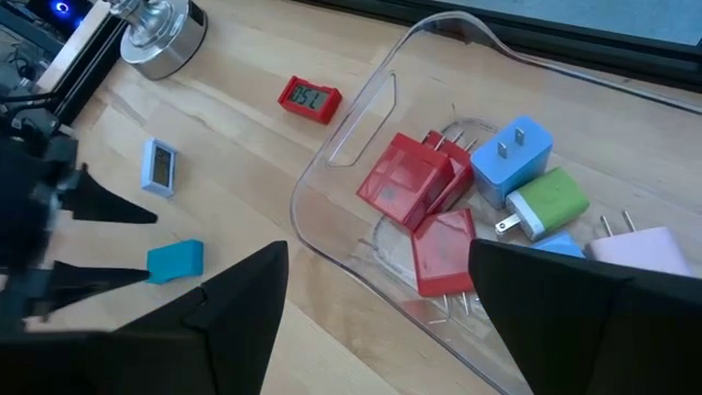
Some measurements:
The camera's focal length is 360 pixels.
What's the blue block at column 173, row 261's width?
3.5 cm

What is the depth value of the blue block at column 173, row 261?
35.9 cm

